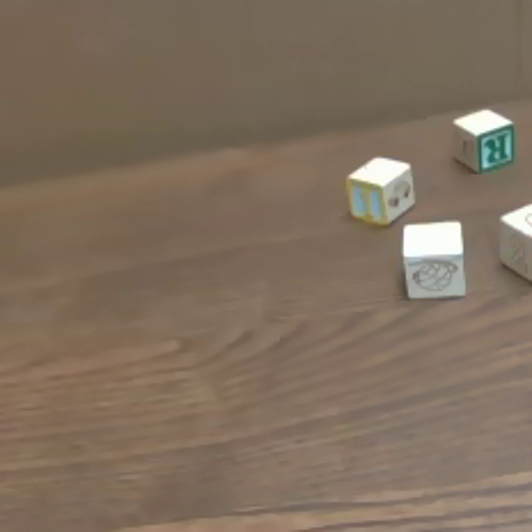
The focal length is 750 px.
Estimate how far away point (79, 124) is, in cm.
63.4
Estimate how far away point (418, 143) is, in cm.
56.8
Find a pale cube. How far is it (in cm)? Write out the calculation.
Position in the image: (429, 239)
Opposite edges: (434, 223), (434, 296)
Apparent size = 296 − 223 = 73 px
Real size ≈ 3.9 cm
Distance = focal length × real size / apparent size = 750 × 3.9 / 73 = 40.1 cm
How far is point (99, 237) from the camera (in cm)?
53.1
